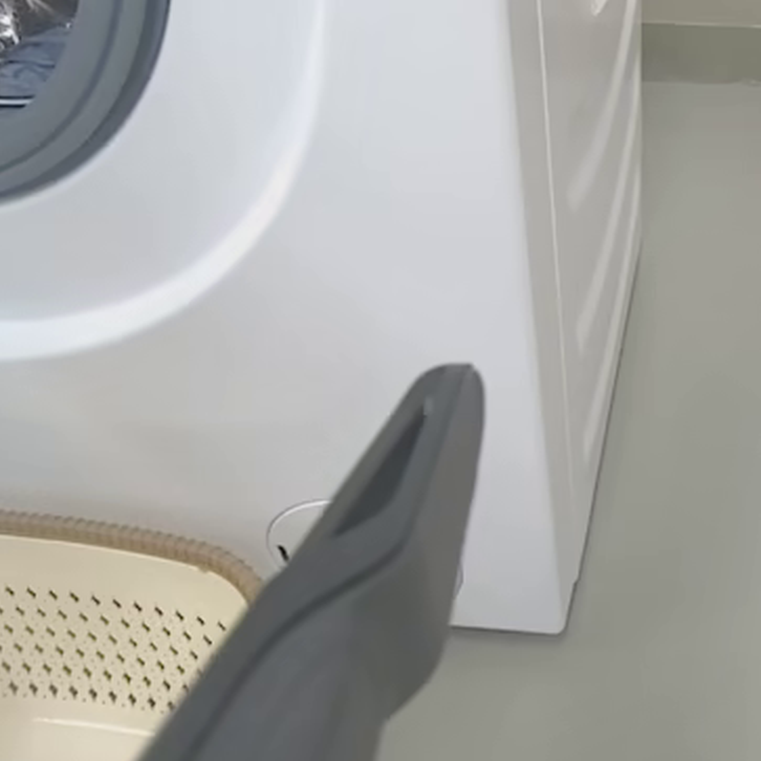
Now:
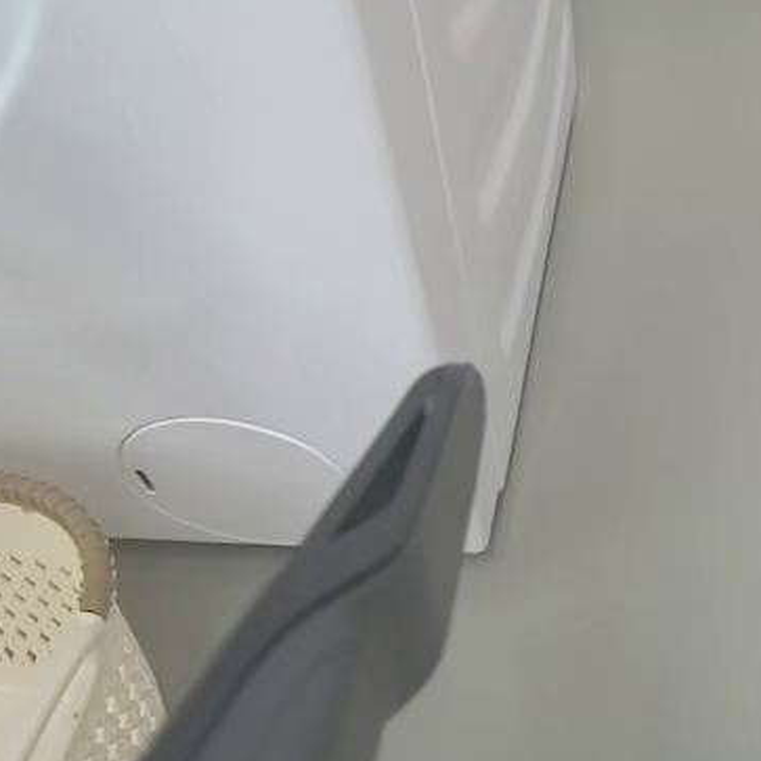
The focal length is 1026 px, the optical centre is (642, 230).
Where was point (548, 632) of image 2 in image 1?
[614, 708]
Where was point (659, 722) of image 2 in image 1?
out of view
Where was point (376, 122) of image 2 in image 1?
[522, 267]
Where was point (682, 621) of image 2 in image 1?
[731, 704]
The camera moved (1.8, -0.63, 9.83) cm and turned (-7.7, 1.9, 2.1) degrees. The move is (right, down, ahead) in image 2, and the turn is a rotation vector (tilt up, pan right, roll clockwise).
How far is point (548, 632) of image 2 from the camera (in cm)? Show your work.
Same point in image 1: (614, 708)
Lens distortion: small
With the camera's turn undone = (614, 708) rotated by (7.7, -1.9, -2.1) degrees = (596, 551)
Shift in y = 551 - 632 = -81 px
Pixels from centre = 551 - 230 = 321 px
Depth = (focal length * move down - pixels from centre * move ahead) / shift = (1026 * (-0.63) - 321 * 9.83) / (-81) = (-646.38 - 3155.43) / (-81) = -3801.81 / (-81) = 46.9 cm
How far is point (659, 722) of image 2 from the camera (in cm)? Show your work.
Same point in image 1: out of view, so can't triangulate
Estimated depth ~ 43.8 cm
